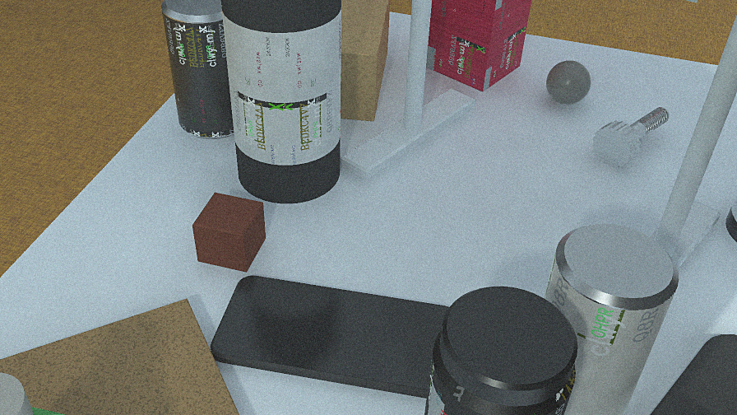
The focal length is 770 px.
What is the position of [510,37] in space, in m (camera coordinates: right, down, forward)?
(0.142, -0.170, 0.769)

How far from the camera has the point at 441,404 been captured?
35.9 cm

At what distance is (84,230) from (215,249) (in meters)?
0.117

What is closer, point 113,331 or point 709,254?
point 113,331

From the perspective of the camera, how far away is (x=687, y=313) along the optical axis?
0.554m

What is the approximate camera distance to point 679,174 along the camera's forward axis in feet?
1.757

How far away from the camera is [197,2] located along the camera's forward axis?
0.638 m

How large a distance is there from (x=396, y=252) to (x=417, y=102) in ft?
0.512

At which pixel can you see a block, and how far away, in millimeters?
(229, 231), 548 millimeters

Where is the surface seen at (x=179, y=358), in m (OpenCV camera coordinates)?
(-0.118, 0.094, 0.479)

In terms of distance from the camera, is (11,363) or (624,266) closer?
(624,266)

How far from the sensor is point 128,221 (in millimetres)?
610

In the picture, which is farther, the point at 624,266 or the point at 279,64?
the point at 279,64

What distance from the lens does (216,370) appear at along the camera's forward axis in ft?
1.551

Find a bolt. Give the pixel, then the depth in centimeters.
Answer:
[624, 137], 66.1 centimeters

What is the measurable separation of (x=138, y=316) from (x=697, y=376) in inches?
14.44

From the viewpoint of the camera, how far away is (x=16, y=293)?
54.8 centimetres

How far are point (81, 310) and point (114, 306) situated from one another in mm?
22

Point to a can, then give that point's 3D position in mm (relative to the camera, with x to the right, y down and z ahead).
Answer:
(199,67), at (-143, -118, 647)

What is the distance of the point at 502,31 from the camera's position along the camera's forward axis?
75.0cm

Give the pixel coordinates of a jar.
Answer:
(502, 356)
